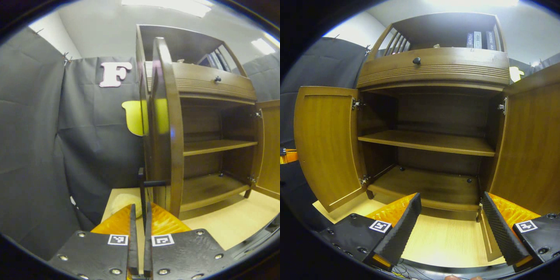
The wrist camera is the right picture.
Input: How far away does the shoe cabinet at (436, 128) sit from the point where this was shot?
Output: roughly 68.6 cm
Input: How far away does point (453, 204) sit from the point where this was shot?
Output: roughly 44.3 cm
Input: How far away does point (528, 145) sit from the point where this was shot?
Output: roughly 15.3 cm
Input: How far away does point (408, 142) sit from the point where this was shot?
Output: roughly 42.7 cm
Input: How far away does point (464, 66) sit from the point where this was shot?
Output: roughly 29.3 cm
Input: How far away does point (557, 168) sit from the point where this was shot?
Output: roughly 7.5 cm
